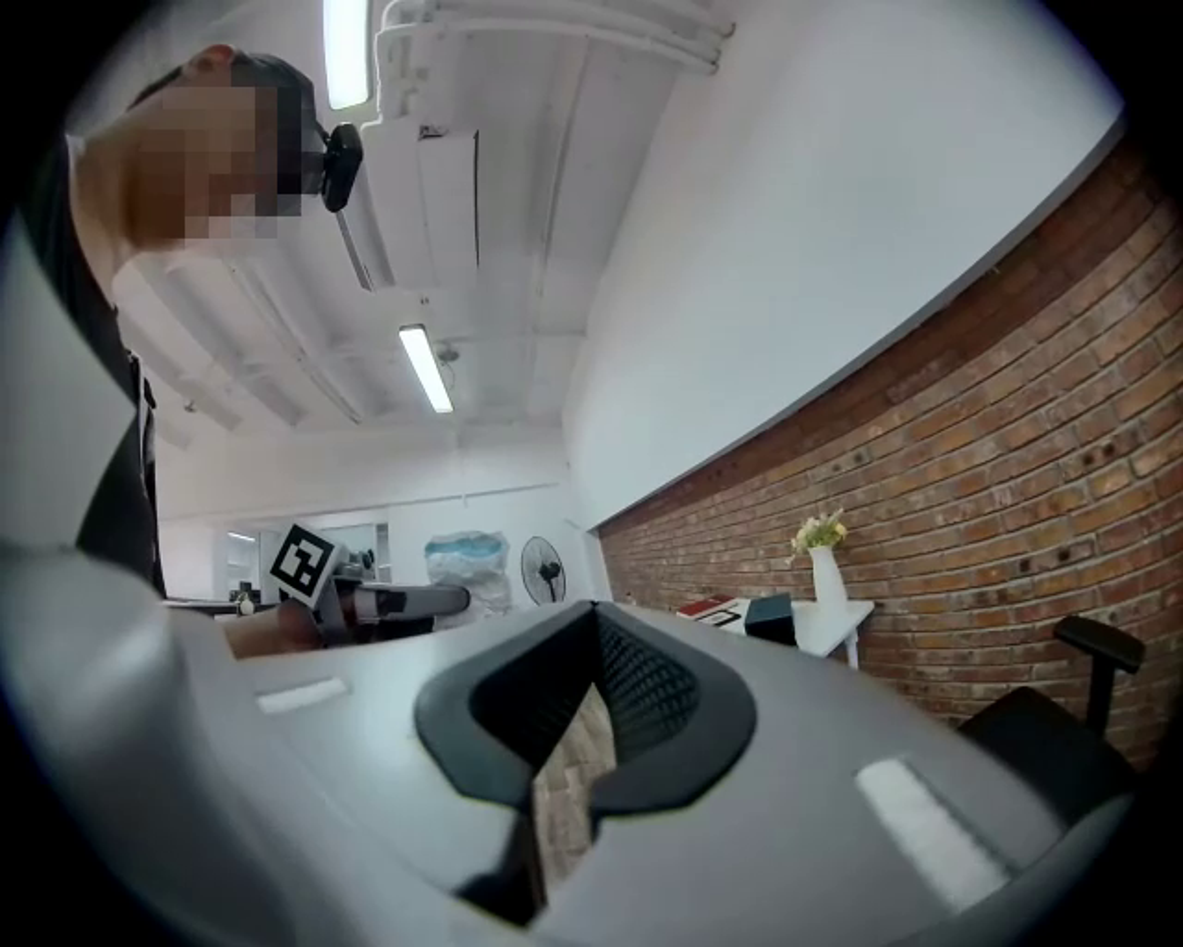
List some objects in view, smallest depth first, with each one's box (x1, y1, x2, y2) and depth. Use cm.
1. clear plastic bag: [425, 531, 512, 629], 27.6 cm
2. white side table: [693, 599, 874, 670], 61.7 cm
3. white flower vase: [808, 546, 848, 609], 65.9 cm
4. black box: [745, 594, 797, 646], 71.5 cm
5. fluorescent ceiling light: [399, 326, 453, 412], 183.1 cm
6. black electric fan: [521, 536, 566, 605], 283.1 cm

